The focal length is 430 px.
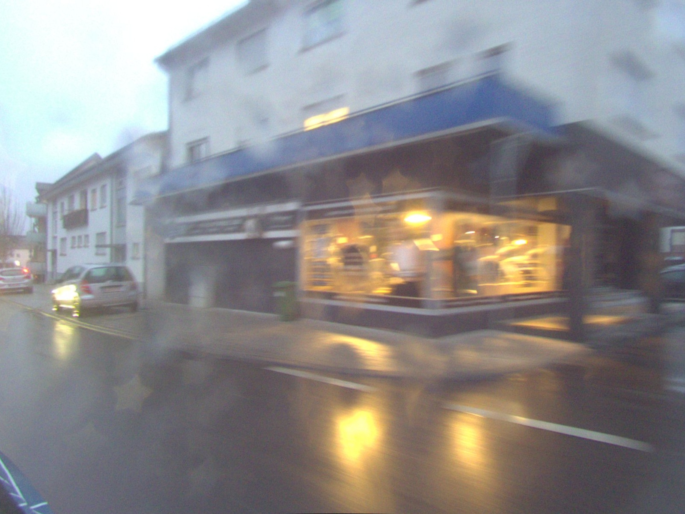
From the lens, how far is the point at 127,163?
22.5 m

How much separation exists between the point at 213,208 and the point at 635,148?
11.9 m

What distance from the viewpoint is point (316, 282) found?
35.5 feet

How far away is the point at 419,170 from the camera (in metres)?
8.66

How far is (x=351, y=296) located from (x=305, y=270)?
1.68 meters

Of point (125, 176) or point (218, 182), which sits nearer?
point (218, 182)

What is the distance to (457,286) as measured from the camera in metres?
8.78

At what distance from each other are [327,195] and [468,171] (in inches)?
132

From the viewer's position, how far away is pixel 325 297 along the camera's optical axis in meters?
10.5

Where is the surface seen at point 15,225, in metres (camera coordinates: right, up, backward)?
(-22.52, 2.11, -29.37)

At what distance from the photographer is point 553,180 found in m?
8.77

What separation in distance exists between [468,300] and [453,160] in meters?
2.87

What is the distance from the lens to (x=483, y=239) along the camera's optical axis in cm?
951

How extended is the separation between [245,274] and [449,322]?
662cm

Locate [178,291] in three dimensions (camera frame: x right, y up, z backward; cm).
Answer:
(-610, -124, -1587)

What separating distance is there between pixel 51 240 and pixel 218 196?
30694 mm

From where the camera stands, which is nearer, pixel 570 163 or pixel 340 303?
pixel 570 163

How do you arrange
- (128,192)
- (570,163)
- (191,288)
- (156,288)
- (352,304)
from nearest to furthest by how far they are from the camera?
(570,163) → (352,304) → (191,288) → (156,288) → (128,192)

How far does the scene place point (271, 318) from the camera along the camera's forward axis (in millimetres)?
11018

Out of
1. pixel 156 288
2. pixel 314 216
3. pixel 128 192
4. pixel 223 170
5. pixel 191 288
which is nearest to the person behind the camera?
pixel 314 216

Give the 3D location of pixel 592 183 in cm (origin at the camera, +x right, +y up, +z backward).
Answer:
(499, 141, -853)

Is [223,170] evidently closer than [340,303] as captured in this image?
No

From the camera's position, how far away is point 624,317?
10797mm
